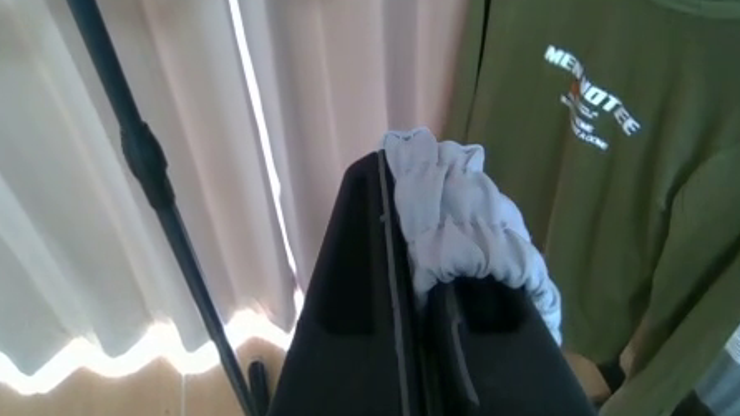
Compared with point x=684, y=239, is point x=113, y=405 closer to the camera?
No.
What depth would a depth sensor at the camera report for point x=189, y=174? Reply in plain English.
35.1 inches from the camera.
Checking: how far is point x=211, y=98 from my camera right now? Reply in plain English.
I'd say 30.3 inches.
Which has more distance from the camera: point x=624, y=35 or point x=107, y=256? Reply in plain English.
The farther one is point x=107, y=256.
I want to know how far point x=661, y=108 is from the camera. Reply in plain English.
It's roughly 19.7 inches from the lens.
